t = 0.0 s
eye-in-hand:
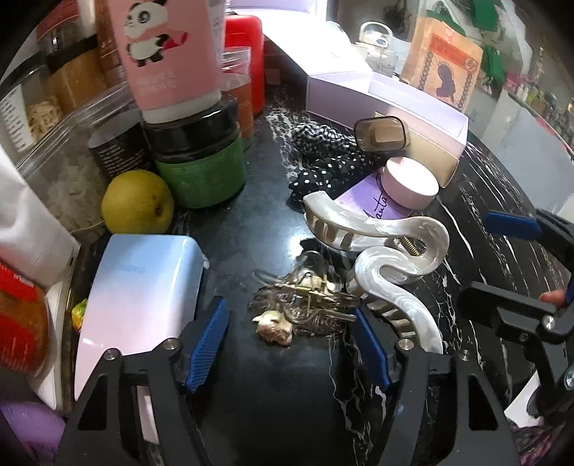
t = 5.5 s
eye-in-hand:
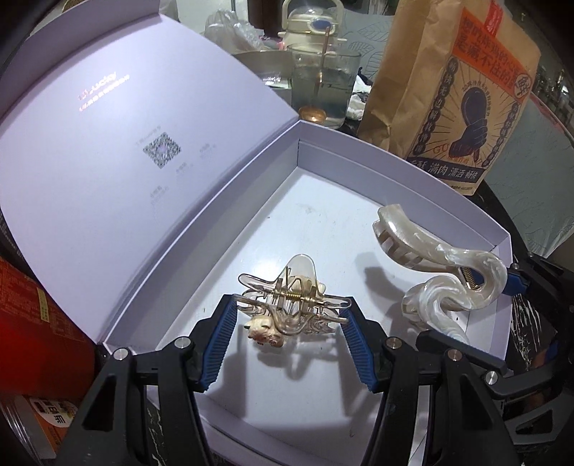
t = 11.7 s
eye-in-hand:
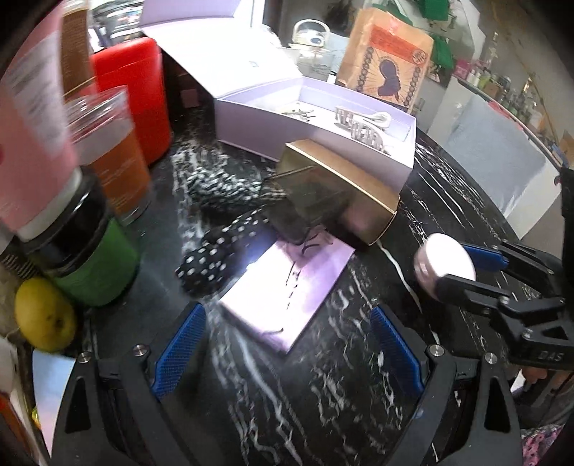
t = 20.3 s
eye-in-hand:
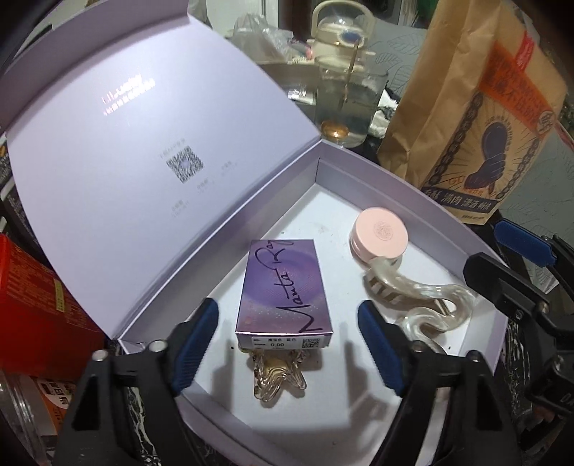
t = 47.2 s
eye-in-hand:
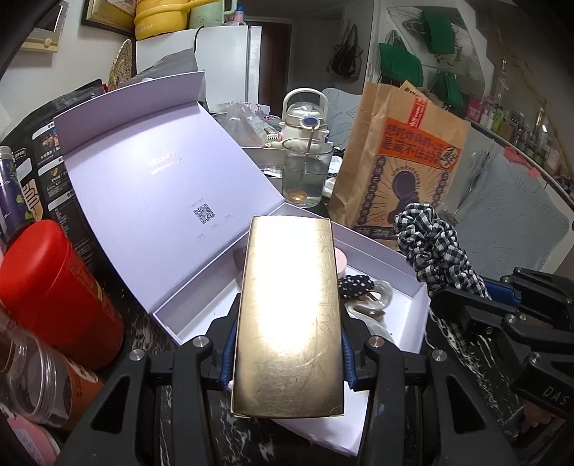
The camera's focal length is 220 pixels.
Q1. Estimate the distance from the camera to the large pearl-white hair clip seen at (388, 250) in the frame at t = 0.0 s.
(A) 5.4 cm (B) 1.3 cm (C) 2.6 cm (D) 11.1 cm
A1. (D) 11.1 cm

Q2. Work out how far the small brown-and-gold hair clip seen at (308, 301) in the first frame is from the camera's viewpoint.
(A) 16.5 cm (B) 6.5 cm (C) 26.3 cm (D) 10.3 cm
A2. (D) 10.3 cm

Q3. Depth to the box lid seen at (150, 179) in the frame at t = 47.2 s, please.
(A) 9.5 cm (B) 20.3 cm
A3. (B) 20.3 cm

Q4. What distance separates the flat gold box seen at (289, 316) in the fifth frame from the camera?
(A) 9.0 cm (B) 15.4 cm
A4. (A) 9.0 cm

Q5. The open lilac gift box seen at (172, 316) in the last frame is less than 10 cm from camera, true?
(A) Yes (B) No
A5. (B) No

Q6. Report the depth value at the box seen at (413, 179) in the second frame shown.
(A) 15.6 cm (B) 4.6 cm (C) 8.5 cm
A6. (A) 15.6 cm

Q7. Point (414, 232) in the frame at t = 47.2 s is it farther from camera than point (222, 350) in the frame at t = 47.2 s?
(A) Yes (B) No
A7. (A) Yes

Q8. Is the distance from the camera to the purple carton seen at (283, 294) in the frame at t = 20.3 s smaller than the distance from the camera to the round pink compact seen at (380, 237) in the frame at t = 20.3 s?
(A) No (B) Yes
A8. (B) Yes

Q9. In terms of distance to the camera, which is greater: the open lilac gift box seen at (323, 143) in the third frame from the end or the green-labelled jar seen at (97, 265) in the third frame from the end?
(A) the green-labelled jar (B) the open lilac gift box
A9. (B) the open lilac gift box

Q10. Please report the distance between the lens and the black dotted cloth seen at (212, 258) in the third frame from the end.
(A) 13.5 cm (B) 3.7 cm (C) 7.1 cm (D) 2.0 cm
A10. (A) 13.5 cm

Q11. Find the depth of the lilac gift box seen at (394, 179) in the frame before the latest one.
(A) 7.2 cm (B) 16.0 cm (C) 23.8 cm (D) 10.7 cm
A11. (B) 16.0 cm

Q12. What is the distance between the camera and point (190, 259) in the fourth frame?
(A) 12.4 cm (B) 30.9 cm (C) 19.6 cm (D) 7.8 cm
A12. (A) 12.4 cm

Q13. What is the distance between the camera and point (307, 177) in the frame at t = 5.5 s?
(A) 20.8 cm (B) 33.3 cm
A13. (A) 20.8 cm

